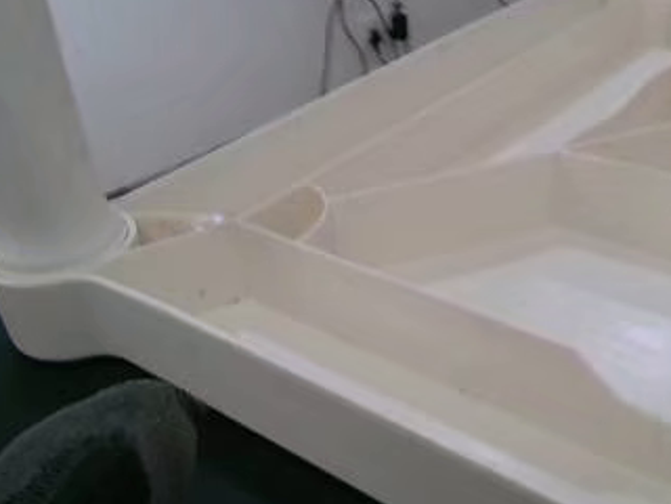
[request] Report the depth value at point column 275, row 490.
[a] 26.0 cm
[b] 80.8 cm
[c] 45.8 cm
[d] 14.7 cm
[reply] [a] 26.0 cm
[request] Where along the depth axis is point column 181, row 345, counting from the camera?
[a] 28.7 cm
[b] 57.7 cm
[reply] [a] 28.7 cm
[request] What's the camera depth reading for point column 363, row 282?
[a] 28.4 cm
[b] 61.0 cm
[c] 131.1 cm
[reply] [a] 28.4 cm
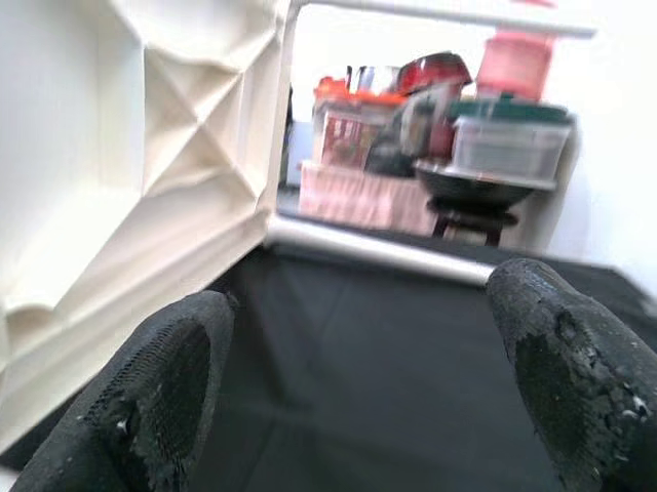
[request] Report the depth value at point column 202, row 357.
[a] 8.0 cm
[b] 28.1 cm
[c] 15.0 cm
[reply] [a] 8.0 cm
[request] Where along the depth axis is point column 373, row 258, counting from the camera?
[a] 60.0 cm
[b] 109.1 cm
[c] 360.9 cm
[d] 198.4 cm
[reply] [a] 60.0 cm
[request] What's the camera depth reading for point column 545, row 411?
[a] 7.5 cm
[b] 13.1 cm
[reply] [a] 7.5 cm
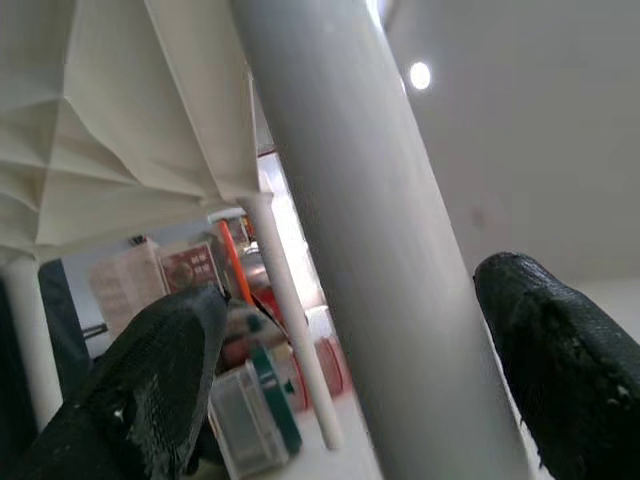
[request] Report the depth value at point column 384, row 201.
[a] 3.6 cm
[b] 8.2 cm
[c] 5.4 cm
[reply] [b] 8.2 cm
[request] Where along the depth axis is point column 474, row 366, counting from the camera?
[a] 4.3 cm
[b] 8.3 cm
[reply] [b] 8.3 cm
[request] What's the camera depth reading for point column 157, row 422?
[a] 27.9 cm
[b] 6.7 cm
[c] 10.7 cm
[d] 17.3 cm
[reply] [b] 6.7 cm
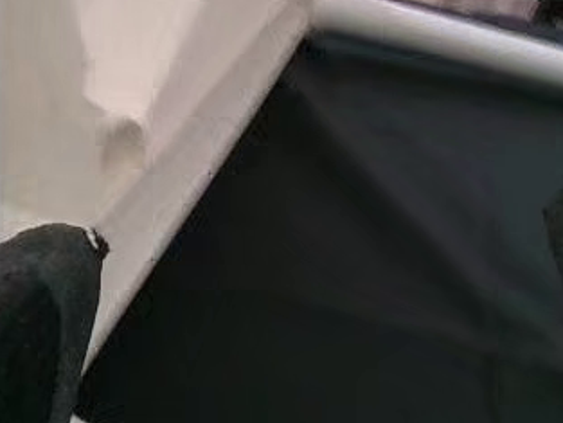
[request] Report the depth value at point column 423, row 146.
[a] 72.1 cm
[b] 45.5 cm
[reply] [b] 45.5 cm
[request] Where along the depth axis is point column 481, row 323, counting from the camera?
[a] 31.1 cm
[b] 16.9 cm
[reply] [a] 31.1 cm
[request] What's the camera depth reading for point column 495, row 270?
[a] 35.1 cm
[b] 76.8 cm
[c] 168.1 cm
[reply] [a] 35.1 cm
